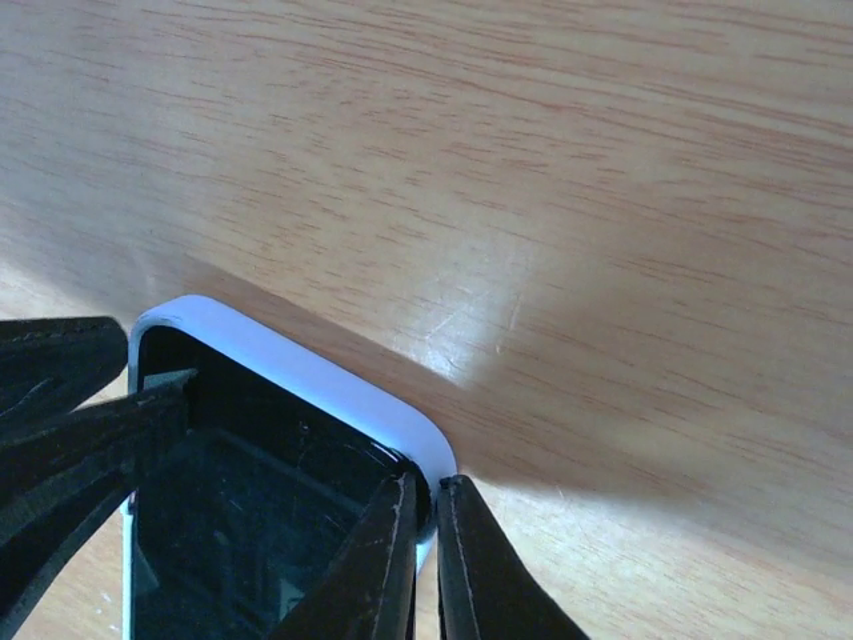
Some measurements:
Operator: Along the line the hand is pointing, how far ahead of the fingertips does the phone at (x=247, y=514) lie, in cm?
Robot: 1.5 cm
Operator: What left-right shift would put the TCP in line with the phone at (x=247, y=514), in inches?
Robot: left 1.6 in
